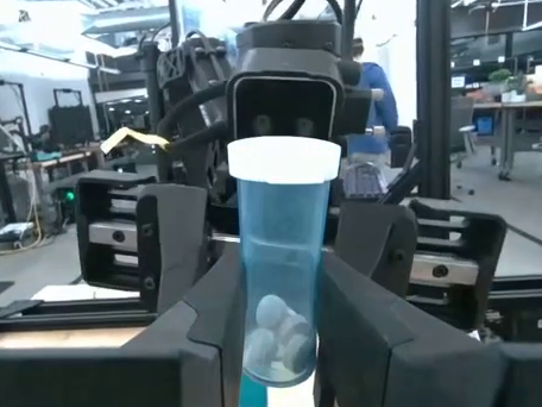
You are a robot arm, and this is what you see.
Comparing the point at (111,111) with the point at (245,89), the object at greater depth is the point at (111,111).
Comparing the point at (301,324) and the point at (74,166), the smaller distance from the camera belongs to the point at (301,324).
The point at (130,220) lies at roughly 0.178 m from the camera.
